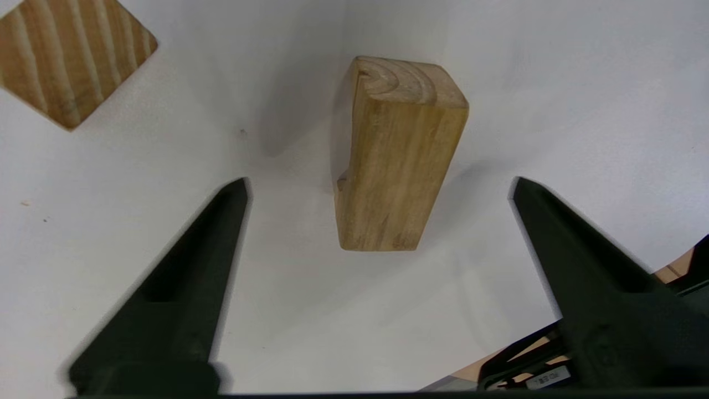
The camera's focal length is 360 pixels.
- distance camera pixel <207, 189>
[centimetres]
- About 14.3 cm
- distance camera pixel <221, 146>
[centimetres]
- About 13.0 cm
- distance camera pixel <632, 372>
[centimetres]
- About 7.1 cm
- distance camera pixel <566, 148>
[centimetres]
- About 14.7 cm
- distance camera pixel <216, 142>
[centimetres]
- About 12.9 cm
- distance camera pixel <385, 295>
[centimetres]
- About 20.8 cm
